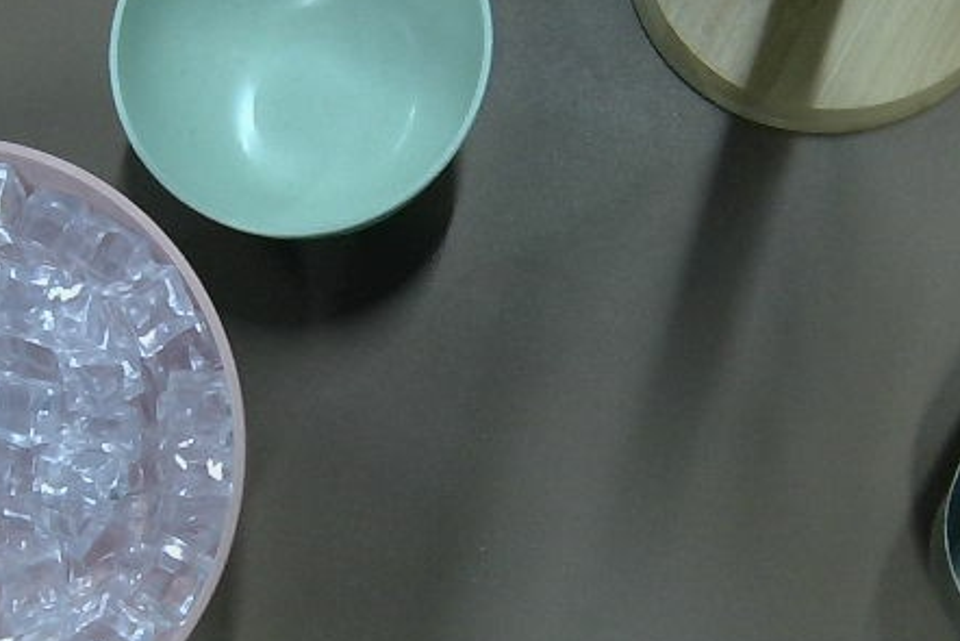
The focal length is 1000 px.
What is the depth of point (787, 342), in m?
0.381
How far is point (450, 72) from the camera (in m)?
0.370
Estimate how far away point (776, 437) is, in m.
0.379
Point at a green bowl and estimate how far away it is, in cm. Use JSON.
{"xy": [300, 46], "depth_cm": 40.3}
